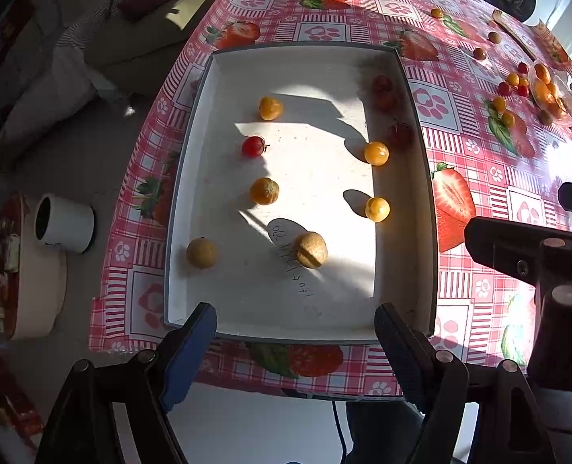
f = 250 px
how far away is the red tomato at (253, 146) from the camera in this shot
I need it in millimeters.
~211 millimeters
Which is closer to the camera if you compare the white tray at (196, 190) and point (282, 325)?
point (282, 325)
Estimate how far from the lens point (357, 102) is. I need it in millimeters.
~227 millimeters
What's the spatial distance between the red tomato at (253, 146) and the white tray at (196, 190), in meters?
~0.070 meters
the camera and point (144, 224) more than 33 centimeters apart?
nope
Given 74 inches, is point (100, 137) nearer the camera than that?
yep
